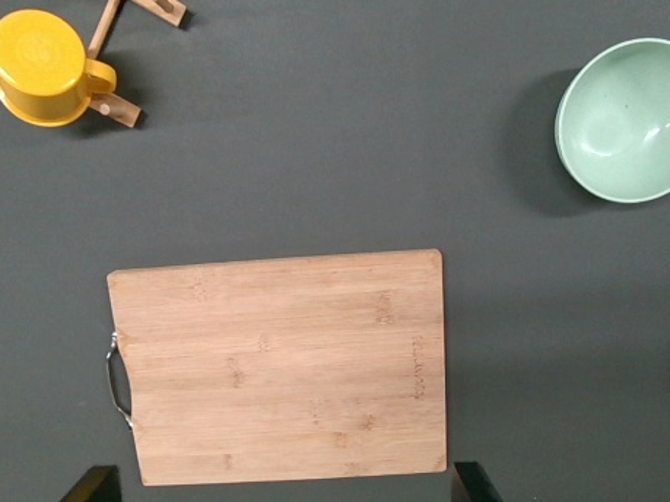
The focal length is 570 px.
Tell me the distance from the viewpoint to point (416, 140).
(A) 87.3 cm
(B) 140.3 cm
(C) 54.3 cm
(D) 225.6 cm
C
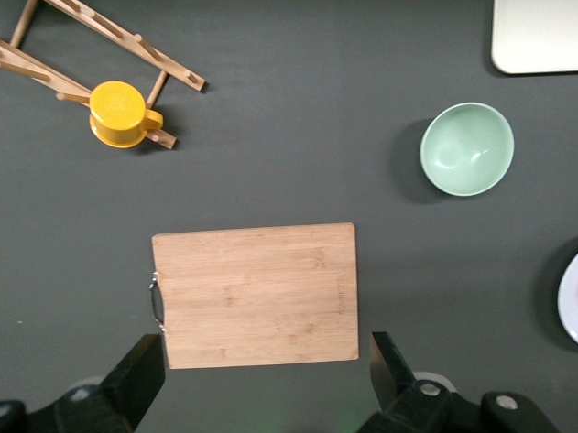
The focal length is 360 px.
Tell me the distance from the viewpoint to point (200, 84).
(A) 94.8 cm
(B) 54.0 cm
B
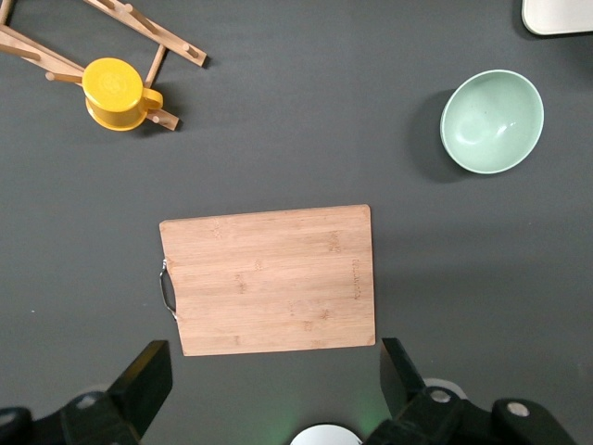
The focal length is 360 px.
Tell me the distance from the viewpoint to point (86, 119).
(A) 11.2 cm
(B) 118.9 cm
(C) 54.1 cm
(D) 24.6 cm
C
